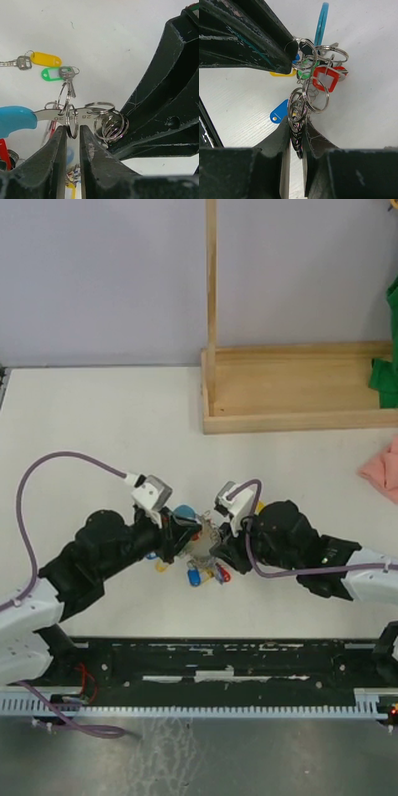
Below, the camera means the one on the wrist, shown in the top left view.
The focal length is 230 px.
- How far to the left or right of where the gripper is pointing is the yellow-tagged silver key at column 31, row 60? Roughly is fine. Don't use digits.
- Left by sixty-four millimetres.
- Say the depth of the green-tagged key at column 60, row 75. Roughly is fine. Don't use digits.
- Three hundred fifty millimetres.
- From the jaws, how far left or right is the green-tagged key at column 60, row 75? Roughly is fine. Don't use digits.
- Left by nineteen millimetres.
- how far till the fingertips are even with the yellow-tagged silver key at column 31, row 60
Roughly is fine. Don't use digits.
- One hundred eighty-nine millimetres.
